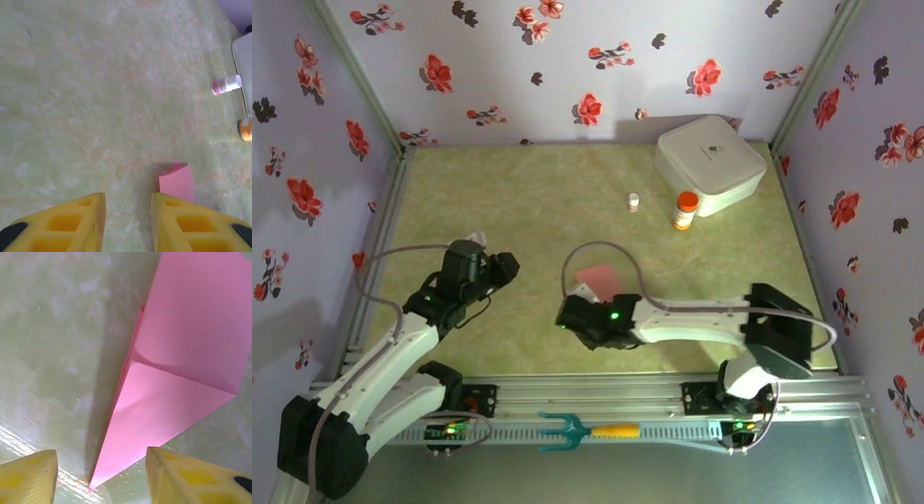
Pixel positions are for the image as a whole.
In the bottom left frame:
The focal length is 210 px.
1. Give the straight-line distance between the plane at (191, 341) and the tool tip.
11.5cm.
